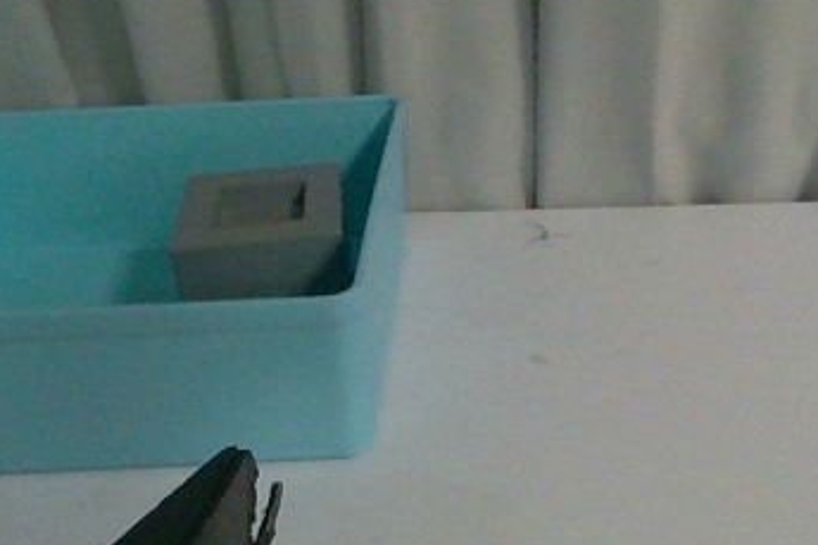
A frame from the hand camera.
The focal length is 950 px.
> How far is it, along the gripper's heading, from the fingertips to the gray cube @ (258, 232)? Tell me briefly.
About 36.2 cm, forward only.
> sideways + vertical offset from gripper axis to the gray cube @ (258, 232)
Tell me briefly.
Move 15.2 cm to the left and 17.8 cm down.
